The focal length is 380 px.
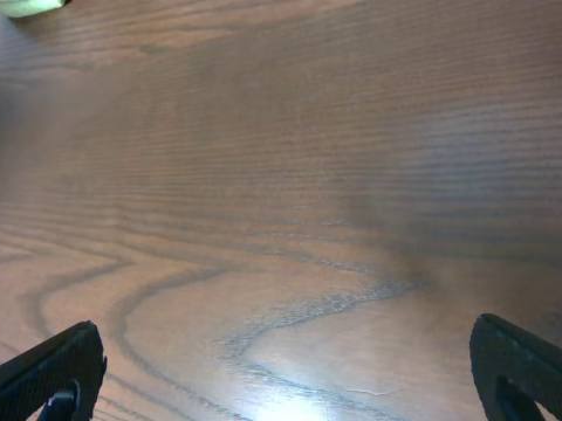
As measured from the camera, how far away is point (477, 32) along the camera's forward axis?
0.205 meters

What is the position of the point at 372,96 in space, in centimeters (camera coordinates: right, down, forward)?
(5.4, -6.7, 22.2)

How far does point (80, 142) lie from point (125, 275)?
0.468ft

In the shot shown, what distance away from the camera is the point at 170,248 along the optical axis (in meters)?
0.254

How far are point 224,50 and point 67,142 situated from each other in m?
0.170

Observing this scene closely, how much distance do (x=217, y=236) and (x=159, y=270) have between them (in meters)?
0.048

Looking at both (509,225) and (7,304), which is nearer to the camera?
(509,225)

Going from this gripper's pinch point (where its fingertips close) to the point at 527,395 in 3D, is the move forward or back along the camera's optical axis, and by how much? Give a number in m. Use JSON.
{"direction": "back", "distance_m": 0.018}

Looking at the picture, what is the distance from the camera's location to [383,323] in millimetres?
185

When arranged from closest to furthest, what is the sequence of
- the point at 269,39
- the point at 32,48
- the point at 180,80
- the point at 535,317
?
the point at 535,317
the point at 269,39
the point at 180,80
the point at 32,48

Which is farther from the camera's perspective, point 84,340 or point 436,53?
point 436,53

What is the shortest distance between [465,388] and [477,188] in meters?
0.091

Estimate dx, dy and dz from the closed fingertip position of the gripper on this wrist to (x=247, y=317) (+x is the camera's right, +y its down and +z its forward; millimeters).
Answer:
(-18, 27, 122)

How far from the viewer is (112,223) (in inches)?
11.20

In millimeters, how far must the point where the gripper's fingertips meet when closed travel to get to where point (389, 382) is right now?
107

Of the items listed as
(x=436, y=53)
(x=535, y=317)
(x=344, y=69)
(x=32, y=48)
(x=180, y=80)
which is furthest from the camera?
(x=32, y=48)

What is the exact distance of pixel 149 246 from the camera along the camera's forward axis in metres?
0.263

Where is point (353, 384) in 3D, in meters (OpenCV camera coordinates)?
(0.035, 0.084, 0.184)

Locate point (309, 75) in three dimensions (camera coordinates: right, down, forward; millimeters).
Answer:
(18, -88, 245)

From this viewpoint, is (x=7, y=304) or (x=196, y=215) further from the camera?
(x=7, y=304)

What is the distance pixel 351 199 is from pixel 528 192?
0.083 m

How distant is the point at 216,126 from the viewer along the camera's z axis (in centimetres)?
26.8

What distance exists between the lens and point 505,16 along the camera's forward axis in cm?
20.1

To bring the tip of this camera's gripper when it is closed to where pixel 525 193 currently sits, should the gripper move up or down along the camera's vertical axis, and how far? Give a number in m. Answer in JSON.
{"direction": "up", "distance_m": 0.042}

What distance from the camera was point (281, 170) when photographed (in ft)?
0.770

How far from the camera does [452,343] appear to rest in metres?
0.171

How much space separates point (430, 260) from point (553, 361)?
0.387ft
